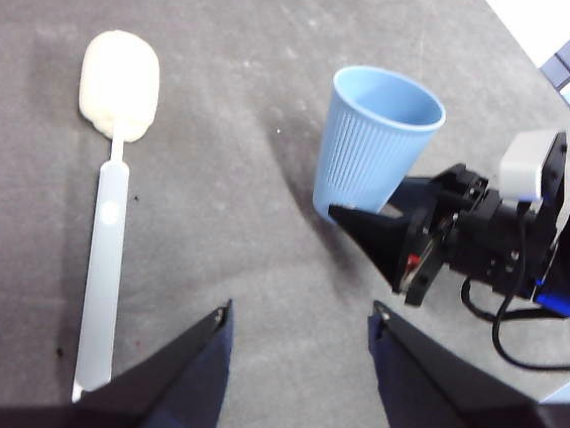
In terms of depth, which comes first from the camera: pixel <151, 203> or pixel <504, 42>? Pixel <151, 203>, it seems.
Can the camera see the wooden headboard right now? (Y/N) N.
